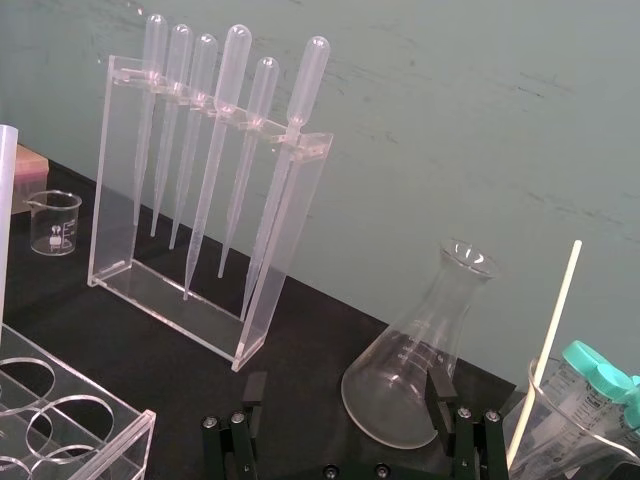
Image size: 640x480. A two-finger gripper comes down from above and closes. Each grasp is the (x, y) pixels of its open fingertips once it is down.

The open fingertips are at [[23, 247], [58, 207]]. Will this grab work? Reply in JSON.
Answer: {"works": true}

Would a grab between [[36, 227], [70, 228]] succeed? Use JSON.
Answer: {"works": false, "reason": "too_narrow"}

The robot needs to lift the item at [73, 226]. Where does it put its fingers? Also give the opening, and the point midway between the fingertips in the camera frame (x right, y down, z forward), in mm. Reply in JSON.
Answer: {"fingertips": [[10, 226], [92, 229]], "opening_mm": 62, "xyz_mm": [-248, -17, 358]}

